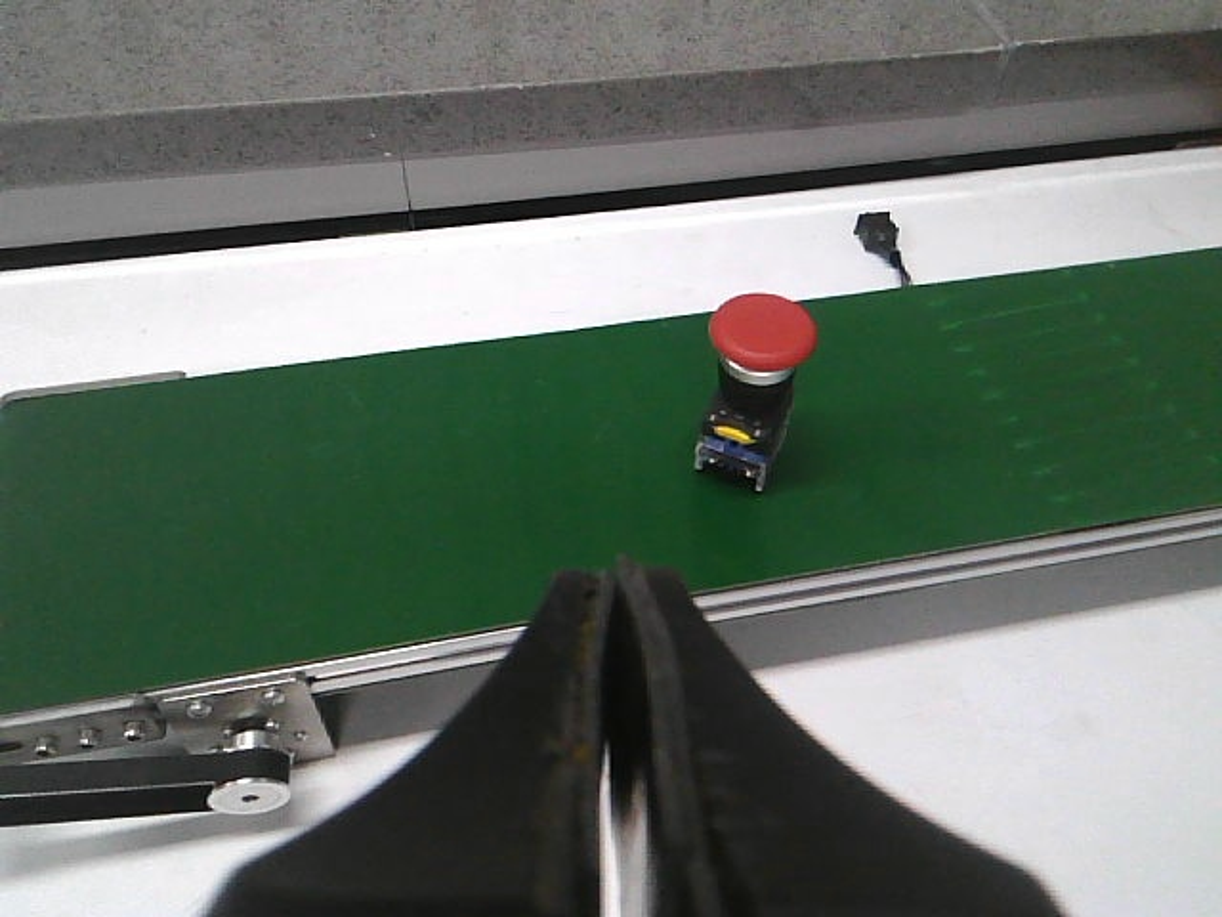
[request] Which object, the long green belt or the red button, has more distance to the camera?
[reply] The long green belt
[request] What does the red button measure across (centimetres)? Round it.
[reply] Roughly 4 cm
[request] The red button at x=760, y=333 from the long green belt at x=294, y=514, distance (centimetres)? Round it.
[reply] Roughly 19 cm
